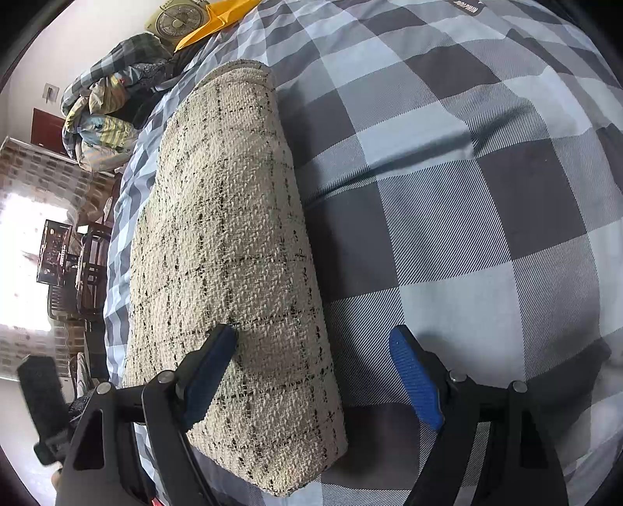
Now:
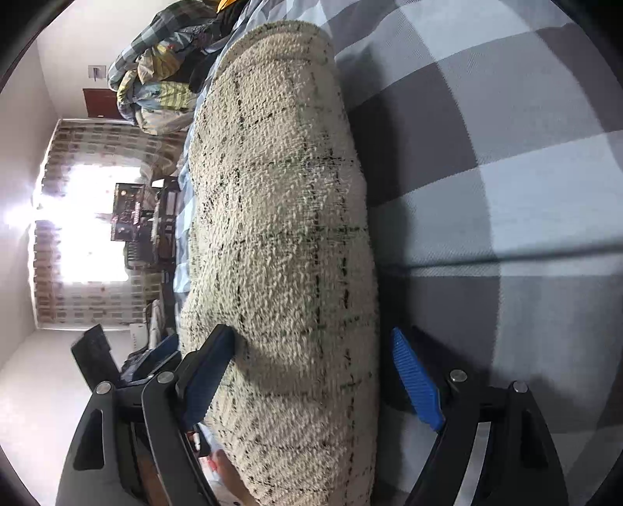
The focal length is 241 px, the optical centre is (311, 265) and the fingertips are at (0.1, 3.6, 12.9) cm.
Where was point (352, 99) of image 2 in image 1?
[284, 114]
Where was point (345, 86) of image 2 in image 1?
[280, 107]
